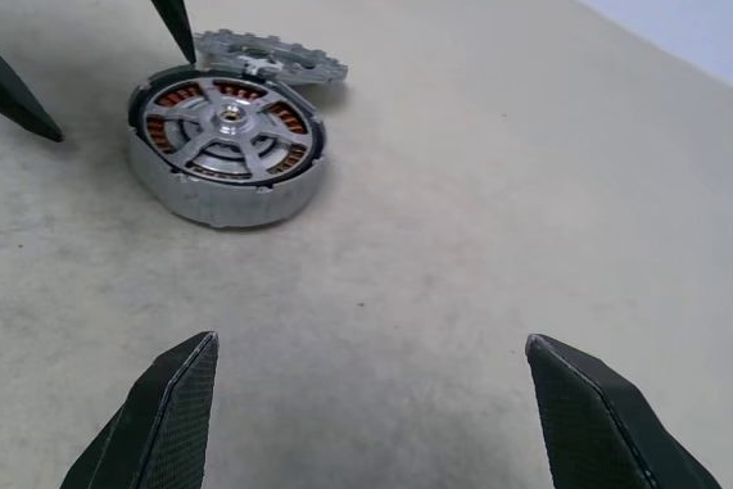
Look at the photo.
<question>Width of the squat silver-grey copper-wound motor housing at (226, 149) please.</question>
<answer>9cm</answer>
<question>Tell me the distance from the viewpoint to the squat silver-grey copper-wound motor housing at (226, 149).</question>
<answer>22cm</answer>
